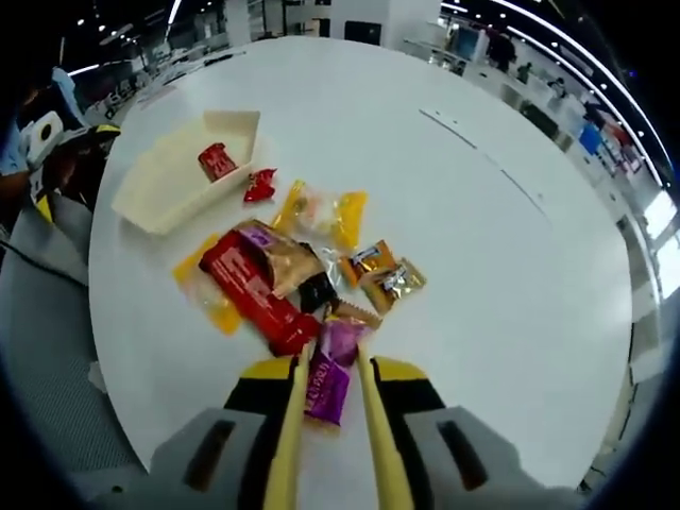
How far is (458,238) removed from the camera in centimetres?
18.8

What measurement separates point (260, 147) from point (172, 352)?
24.2 centimetres

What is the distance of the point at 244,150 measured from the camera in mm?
227

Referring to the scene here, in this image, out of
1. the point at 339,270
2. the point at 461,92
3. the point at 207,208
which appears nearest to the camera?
the point at 339,270

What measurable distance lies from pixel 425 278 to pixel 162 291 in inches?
8.91

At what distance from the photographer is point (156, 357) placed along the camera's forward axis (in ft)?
0.423

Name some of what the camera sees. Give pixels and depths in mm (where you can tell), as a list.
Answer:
- purple foil snack packet (330, 383): 120 mm
- cream hexagonal tray (143, 191)

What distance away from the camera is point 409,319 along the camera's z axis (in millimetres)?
154

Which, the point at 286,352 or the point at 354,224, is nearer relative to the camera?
the point at 286,352

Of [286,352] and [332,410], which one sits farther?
[286,352]

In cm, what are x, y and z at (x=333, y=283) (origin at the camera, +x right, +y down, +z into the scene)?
(-0.2, 1.6, 15.9)

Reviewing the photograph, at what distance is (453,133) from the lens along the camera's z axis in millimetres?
284

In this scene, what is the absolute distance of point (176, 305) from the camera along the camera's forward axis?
0.495ft

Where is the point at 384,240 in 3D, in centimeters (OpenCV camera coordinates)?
(4.1, -1.7, 18.3)

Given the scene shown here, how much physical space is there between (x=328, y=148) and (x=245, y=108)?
20.5 centimetres

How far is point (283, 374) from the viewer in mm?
85

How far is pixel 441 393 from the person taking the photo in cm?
12.8

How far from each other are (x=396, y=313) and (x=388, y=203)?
0.104 meters
